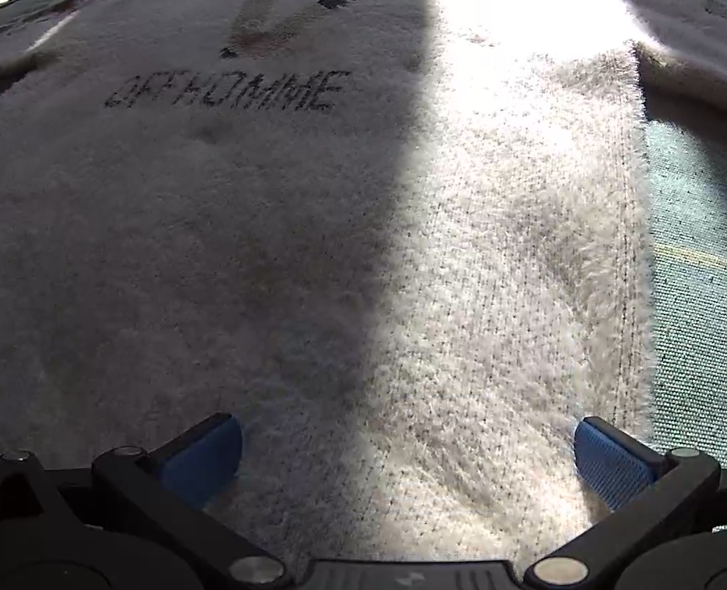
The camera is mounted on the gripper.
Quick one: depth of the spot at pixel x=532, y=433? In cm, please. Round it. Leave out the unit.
14
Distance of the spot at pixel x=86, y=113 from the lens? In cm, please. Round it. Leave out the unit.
27
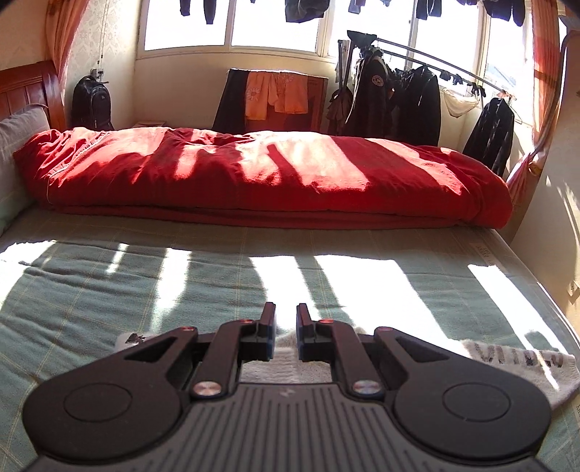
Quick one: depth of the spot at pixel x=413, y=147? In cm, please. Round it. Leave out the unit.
98
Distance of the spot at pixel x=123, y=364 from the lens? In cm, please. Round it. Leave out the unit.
6
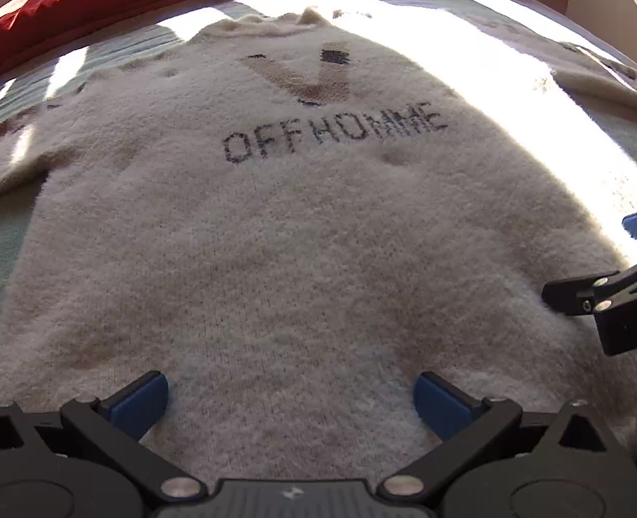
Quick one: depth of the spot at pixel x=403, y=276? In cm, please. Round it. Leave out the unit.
17
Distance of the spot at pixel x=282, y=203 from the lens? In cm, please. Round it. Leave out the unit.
20
